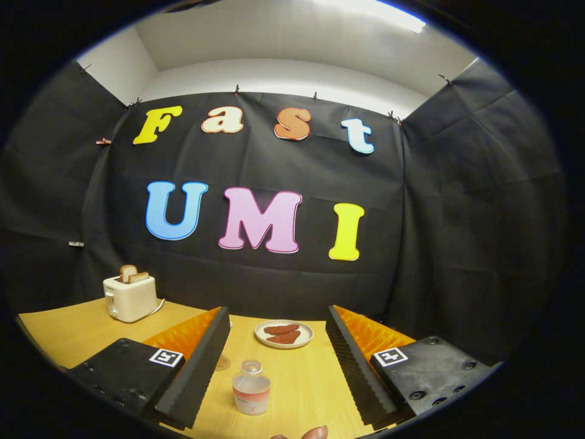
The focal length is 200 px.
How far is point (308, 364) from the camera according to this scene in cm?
38.0

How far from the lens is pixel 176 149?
86.4cm

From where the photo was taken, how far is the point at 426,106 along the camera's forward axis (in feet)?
2.572

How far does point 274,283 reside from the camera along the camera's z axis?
0.802 meters

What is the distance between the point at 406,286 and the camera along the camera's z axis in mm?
820

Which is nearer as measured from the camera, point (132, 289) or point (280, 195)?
point (132, 289)

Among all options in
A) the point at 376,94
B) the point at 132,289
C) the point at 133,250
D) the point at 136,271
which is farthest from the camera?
the point at 376,94

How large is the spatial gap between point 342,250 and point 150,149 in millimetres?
1190

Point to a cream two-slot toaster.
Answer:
(130, 296)

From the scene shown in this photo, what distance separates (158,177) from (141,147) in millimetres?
305

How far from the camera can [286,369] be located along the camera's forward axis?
345 mm

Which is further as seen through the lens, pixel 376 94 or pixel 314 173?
pixel 376 94

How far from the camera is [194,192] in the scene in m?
0.832

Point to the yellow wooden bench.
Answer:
(70, 330)

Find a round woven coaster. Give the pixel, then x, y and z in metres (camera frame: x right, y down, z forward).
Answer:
(222, 364), at (-0.161, 0.390, 0.327)

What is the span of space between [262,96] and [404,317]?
1588 millimetres

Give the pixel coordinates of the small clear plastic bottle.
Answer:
(251,388)

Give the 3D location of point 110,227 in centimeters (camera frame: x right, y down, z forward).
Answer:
(-99.7, 3.3, 75.8)

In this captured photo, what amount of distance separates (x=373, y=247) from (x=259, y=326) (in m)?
0.643

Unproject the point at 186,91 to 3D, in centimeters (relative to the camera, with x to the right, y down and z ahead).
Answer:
(-75.1, -109.9, 101.0)

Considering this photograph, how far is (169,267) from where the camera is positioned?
760 mm

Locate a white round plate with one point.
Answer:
[283, 333]
